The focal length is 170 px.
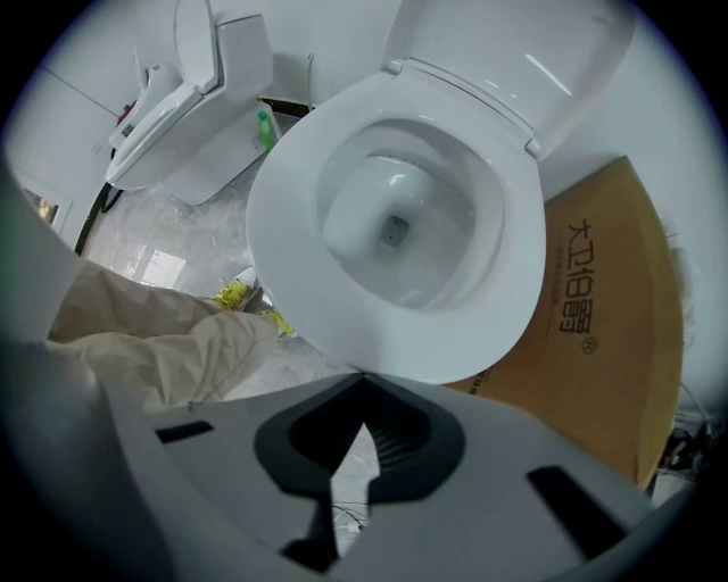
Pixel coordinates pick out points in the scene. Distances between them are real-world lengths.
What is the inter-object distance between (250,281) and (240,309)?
0.333ft

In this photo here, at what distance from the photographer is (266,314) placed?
447 millimetres

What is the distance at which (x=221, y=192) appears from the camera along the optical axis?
594 mm

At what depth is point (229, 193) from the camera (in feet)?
1.962

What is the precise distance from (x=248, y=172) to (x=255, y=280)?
54.4 centimetres

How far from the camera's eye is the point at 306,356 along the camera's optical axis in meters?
0.556

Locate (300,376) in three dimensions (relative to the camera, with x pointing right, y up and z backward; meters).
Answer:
(-0.219, -0.312, -0.545)

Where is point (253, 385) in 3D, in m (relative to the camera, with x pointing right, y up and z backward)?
(-0.410, -0.365, -0.524)

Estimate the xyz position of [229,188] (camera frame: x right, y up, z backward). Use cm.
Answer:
(-61.4, 46.0, -60.1)

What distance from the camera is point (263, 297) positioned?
0.563 metres

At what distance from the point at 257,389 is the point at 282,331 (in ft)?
0.959

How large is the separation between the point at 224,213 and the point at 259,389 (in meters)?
0.734

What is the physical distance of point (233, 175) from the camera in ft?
1.947

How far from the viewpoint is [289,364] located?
547mm

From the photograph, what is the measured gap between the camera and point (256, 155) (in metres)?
0.615

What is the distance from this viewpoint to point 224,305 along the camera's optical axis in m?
0.414
